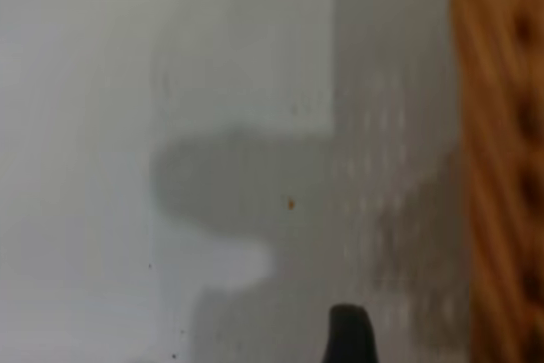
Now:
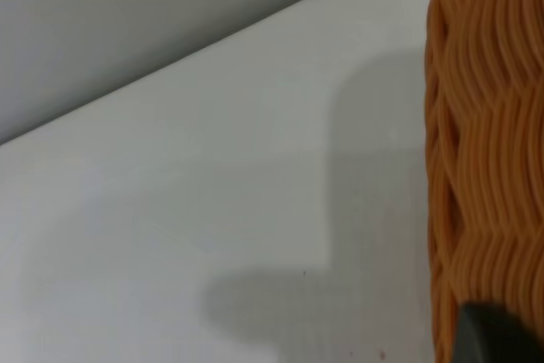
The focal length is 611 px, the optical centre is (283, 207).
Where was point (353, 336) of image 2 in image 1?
[257, 163]
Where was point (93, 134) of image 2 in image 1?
out of view
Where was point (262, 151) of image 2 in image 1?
out of view
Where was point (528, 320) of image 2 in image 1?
on the gripper
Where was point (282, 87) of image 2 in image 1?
out of view
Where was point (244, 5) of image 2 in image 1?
out of view
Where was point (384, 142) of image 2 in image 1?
out of view
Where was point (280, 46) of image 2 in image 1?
out of view
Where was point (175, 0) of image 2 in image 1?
out of view
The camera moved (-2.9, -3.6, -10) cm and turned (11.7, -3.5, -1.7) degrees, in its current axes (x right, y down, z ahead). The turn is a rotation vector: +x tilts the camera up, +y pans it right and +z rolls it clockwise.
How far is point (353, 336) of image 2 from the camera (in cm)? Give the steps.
In image 1: (257, 163)
Lens distortion: small
Without the rotation = (257, 163) rotated by (-11.7, 3.5, 1.7) degrees = (294, 288)
Parallax in x = 294 - 353 = -59 px
Pixels from centre = 294 - 283 = 11 px
Depth = (focal length · move right - pixels from centre · move ahead) / parallax = (611 · (-2.9) - 11 · (-10)) / (-59) = (-1771.9 - (-110)) / (-59) = -1661.9 / (-59) = 28.2 cm
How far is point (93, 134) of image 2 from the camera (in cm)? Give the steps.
In image 1: out of view, so can't triangulate
Estimated depth ≈ 31.7 cm
